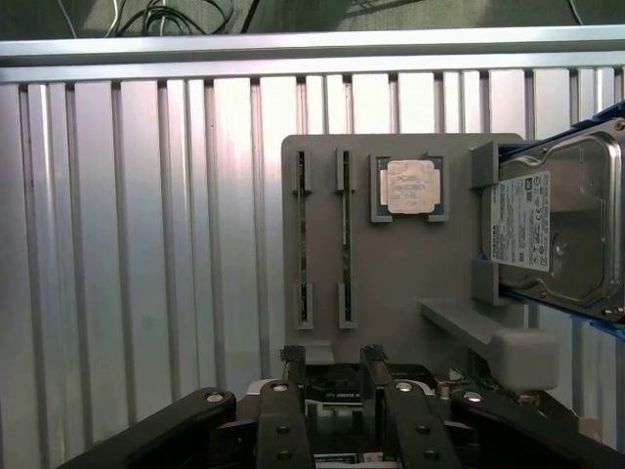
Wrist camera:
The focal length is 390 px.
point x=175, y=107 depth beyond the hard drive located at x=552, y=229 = 10 cm
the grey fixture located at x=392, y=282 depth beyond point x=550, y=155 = 10 cm
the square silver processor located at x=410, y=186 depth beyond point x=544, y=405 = 7 cm
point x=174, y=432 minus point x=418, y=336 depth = -24 cm
